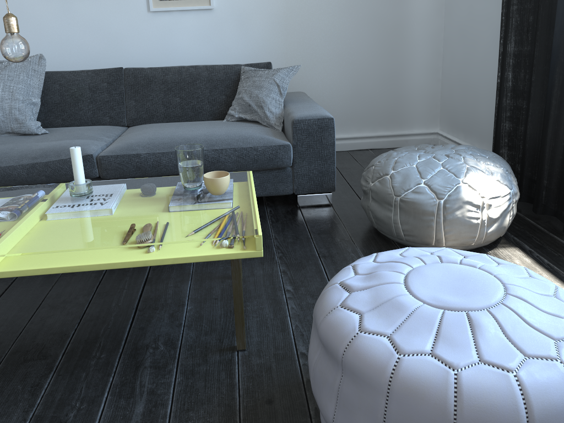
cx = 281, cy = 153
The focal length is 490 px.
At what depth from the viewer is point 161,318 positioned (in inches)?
64.0

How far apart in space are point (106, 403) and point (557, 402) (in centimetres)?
105

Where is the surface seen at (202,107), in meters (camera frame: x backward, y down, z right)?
(-3.07, -0.29, -0.50)

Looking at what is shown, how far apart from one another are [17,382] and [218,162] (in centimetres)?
128

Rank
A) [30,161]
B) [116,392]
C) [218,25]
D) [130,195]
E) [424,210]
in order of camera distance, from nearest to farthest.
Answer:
1. [116,392]
2. [424,210]
3. [30,161]
4. [218,25]
5. [130,195]

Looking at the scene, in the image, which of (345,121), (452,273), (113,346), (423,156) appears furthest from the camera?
(345,121)

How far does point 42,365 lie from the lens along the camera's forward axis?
1.41 metres

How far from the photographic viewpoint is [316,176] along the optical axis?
2.52m

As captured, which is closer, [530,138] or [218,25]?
[530,138]

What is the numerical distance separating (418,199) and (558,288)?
87 centimetres

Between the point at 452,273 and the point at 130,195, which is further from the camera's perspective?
the point at 130,195

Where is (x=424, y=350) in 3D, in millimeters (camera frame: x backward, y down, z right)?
(-873, 353, 256)

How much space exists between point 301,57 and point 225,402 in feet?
8.67

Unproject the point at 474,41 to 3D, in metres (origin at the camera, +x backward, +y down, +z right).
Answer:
(-3.13, -0.73, 1.24)

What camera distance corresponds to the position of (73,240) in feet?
32.1

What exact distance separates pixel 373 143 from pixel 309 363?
9.00ft

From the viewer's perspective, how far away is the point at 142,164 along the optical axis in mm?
2367

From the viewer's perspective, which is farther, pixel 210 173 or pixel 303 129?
pixel 303 129

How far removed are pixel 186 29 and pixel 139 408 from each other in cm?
264

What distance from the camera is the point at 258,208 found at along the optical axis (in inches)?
102

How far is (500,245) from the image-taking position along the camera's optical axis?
80.8 inches

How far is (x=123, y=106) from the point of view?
306cm

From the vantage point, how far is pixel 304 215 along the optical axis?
2.47 meters
